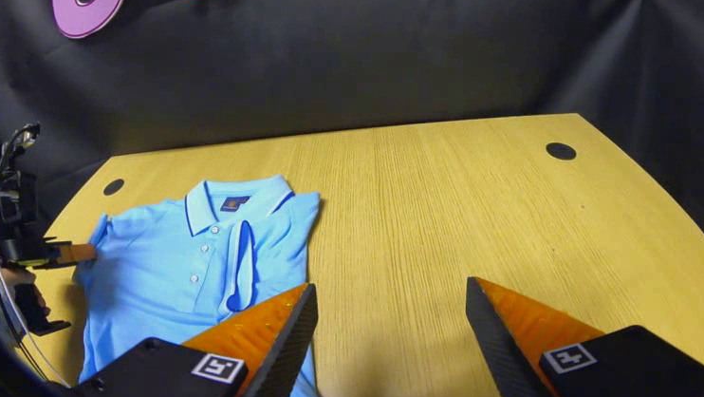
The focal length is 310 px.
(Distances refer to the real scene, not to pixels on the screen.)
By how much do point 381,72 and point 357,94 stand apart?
5.8 centimetres

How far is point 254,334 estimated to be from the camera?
0.339 ft

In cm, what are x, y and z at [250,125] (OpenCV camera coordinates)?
(-18.4, -14.1, 50.9)

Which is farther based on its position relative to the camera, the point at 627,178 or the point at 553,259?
the point at 627,178

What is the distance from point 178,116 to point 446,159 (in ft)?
1.575

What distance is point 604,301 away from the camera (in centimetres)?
20.2

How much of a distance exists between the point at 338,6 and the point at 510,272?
1.493 ft

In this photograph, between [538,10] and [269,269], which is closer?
[269,269]

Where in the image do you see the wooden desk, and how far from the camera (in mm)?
[444,208], 342 mm

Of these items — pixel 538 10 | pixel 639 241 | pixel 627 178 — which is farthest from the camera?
pixel 538 10

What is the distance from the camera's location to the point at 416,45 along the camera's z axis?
41.0 cm

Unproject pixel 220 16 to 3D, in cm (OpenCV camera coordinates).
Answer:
(-21.8, -30.6, 36.0)

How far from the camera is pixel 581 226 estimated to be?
276 millimetres

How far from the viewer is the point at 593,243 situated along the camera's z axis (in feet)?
0.834

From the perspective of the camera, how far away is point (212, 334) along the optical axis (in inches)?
3.91

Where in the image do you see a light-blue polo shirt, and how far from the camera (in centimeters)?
(188, 265), 31.4 centimeters

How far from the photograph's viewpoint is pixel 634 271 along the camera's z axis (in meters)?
0.210

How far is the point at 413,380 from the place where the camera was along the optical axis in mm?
202

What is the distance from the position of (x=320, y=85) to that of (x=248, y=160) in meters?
0.183
